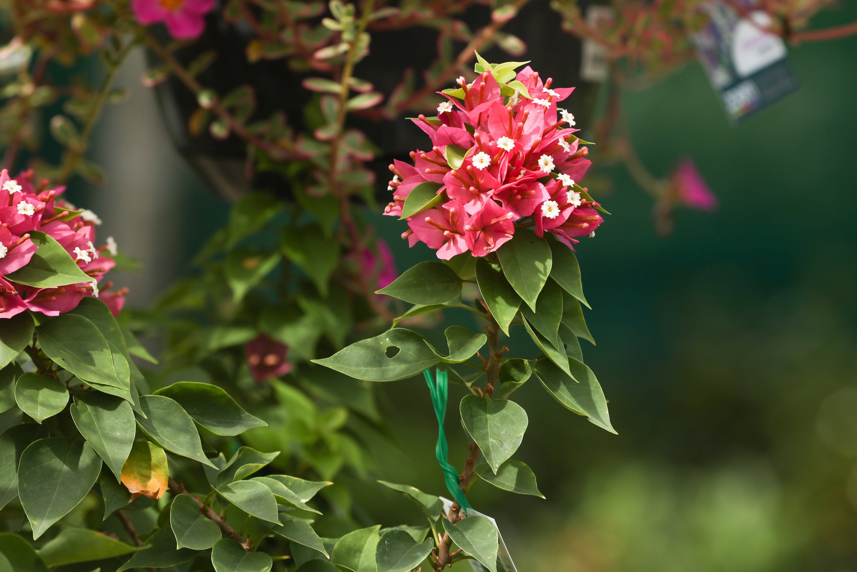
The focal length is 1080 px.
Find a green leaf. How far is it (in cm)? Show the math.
Position in the image: (384, 357)
Opposite edges: (313, 362), (433, 351)
Size in the image = √((433 − 313)² + (362 − 351)²) = 121 px
True size ≈ 6.6 cm
Depth = focal length × true size / size in the image = 1080 × 6.6 / 121 = 58.9 cm
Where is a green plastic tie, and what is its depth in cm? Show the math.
Position in the image: (441, 435)
Opposite edges: (434, 371), (458, 505)
Size in the image = √((458 − 434)² + (505 − 371)²) = 136 px
True size ≈ 7.8 cm
Depth = focal length × true size / size in the image = 1080 × 7.8 / 136 = 61.9 cm
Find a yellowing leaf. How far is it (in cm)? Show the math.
Position in the image: (146, 471)
Opposite edges: (146, 441), (146, 495)
Size in the image = 495 − 441 = 54 px
True size ≈ 3.1 cm
Depth = focal length × true size / size in the image = 1080 × 3.1 / 54 = 62.0 cm
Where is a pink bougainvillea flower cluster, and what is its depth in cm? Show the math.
Position in the image: (498, 167)
Opposite edges: (385, 213), (573, 128)
Size in the image = √((573 − 385)² + (213 − 128)²) = 206 px
True size ≈ 11.3 cm
Depth = focal length × true size / size in the image = 1080 × 11.3 / 206 = 59.2 cm
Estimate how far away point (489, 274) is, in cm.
59.6
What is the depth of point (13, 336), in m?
0.586
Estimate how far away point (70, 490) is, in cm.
57.1
